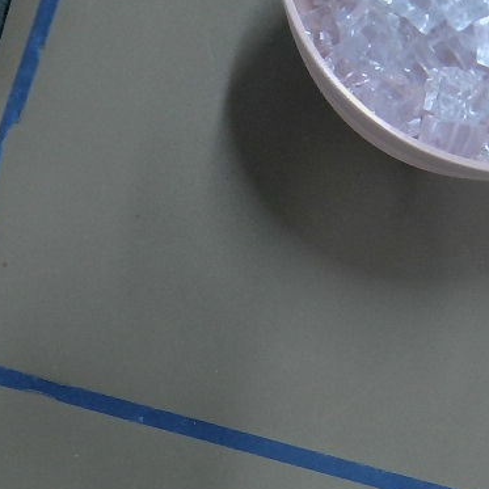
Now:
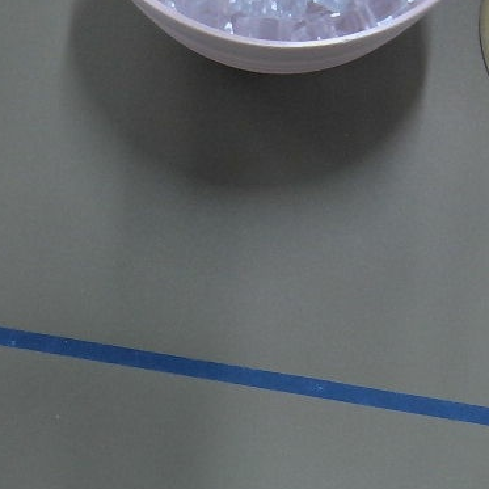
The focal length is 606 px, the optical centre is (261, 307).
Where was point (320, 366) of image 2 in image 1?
[456, 475]
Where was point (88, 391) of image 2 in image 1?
[213, 477]
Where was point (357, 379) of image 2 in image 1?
out of view
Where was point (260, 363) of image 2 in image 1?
[393, 466]
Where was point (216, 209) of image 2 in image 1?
[362, 299]
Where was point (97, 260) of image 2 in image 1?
[234, 341]
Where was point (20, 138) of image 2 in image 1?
[166, 205]
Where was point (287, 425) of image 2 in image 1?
out of view
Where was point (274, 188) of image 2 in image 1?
[424, 282]
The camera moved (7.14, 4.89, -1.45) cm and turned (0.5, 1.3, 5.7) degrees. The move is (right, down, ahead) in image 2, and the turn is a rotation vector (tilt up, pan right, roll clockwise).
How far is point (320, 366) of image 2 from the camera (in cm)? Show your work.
In image 1: (456, 475)
Lens distortion: small
Corrected for the turn = (456, 475) rotated by (-0.5, -1.3, -5.7) degrees = (457, 460)
Parallax in x = 457 - 320 = 137 px
Pixels from centre = 457 - 261 = 196 px
Depth = (focal length × move right - pixels from centre × move ahead) / parallax = (606 × 7.14 - 196 × (-1.45)) / 137 = (4326.84 - (-284.2)) / 137 = 4611.04 / 137 = 33.7 cm
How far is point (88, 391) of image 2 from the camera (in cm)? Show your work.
In image 1: (213, 477)
Lens distortion: small
Corrected for the turn = (213, 477) rotated by (-0.5, -1.3, -5.7) degrees = (216, 488)
Parallax in x = 216 - 88 = 128 px
Pixels from centre = 216 - 261 = -45 px
Depth = (focal length × move right - pixels from centre × move ahead) / parallax = (606 × 7.14 - (-45) × (-1.45)) / 128 = (4326.84 - 65.25) / 128 = 4261.59 / 128 = 33.3 cm
